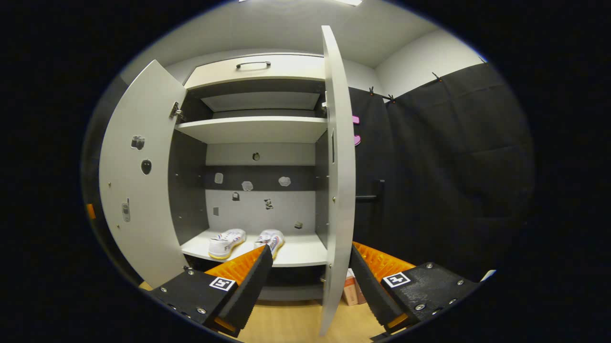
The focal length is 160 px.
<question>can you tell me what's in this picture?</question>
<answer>a fisheye view of an open white cabinet with a pair of white shoes on a lower shelf, black curtains to the right and gripper fingers with orange parts in front.</answer>
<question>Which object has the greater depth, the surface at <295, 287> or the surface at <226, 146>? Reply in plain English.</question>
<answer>My answer is the surface at <226, 146>.</answer>
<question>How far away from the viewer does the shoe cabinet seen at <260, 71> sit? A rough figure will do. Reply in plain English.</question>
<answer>Looks like 17 inches.</answer>
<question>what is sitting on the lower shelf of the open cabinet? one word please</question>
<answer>shoes</answer>
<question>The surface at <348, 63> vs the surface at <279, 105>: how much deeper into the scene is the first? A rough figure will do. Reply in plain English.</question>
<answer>About 38 inches further away.</answer>
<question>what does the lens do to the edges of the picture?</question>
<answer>curved fisheye with black corners</answer>
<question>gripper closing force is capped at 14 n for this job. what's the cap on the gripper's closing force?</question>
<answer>14 n</answer>
